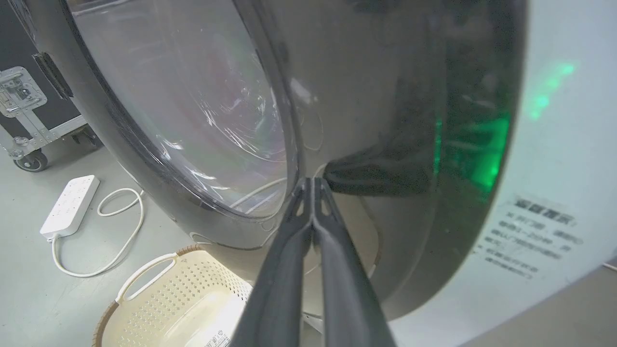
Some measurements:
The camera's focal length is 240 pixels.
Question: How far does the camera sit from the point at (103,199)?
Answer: 0.78 metres.

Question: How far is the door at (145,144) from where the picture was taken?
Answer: 0.33 metres.

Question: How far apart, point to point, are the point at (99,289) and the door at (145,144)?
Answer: 0.50 metres.

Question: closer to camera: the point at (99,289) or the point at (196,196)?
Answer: The point at (196,196).

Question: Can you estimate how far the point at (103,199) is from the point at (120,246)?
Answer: 0.24 metres.

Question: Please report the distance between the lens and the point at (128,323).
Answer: 0.40 metres.

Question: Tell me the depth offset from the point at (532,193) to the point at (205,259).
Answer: 0.39 metres.

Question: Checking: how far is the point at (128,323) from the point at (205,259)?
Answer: 0.16 metres.

